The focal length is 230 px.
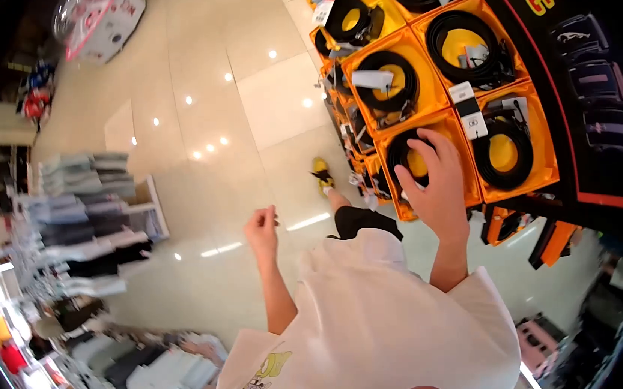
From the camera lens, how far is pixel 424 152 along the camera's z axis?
274 millimetres

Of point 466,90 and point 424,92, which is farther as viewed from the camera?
point 424,92

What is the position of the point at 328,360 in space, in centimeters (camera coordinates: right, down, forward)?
(2.1, 20.1, 22.7)

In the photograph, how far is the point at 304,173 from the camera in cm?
151.0

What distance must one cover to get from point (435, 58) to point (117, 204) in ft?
6.112

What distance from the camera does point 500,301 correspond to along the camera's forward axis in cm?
22.9

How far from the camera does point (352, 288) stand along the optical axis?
14.28 inches

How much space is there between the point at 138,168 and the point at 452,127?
2.537 m

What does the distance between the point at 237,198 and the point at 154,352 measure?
5.442ft

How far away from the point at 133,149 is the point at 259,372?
254.0 cm

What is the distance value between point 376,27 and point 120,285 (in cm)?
153.1

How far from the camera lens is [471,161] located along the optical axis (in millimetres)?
277

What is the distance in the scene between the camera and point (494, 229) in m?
0.570

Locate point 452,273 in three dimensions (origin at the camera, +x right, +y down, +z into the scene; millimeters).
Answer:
(219, 124, 297)

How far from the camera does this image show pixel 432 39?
0.852ft

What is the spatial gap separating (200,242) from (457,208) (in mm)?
1898

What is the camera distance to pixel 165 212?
1.797 meters

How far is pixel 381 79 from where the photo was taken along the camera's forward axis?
1.091 feet

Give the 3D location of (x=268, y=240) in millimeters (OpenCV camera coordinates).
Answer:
(-90, 96, 474)
